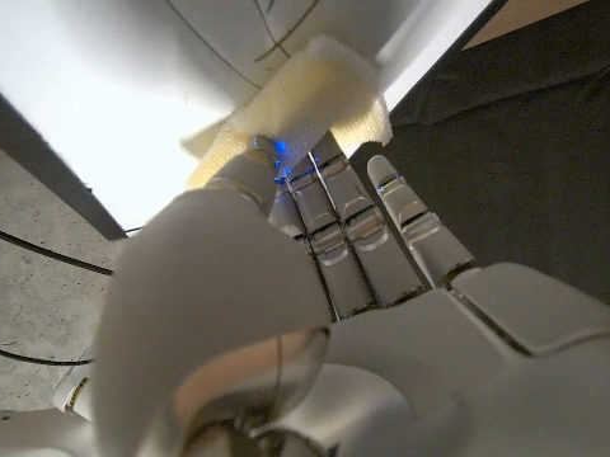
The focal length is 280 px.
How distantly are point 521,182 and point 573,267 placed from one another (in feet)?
0.484

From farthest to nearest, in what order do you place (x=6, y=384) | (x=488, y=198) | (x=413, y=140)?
(x=6, y=384), (x=413, y=140), (x=488, y=198)

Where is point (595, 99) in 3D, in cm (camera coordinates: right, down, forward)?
(38.6, -15.7, 35.9)

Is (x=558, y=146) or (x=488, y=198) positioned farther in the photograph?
(x=488, y=198)

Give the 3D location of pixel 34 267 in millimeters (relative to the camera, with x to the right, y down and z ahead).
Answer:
(-762, 102, 841)

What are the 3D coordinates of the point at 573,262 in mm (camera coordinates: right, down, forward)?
(430, 49, 428)

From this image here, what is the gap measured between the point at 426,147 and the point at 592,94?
26.7cm

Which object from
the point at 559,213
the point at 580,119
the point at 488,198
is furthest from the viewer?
the point at 488,198

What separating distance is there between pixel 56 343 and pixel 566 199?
1.241 m

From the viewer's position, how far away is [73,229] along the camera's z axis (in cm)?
83.7

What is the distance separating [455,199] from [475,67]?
0.731 feet

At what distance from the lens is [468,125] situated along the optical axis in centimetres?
51.0

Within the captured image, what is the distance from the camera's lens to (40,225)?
0.836 m

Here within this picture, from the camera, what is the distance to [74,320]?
2.770 ft

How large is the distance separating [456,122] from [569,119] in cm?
17.1

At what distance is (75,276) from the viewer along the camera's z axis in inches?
33.21

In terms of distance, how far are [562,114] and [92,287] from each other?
112.4 cm

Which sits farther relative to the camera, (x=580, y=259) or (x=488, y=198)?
(x=488, y=198)

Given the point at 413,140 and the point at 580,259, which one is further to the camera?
the point at 413,140

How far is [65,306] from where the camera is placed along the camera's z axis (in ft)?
2.767

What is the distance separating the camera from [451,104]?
52.4cm

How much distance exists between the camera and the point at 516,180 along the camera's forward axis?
0.466 m

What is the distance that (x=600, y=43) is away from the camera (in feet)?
1.123
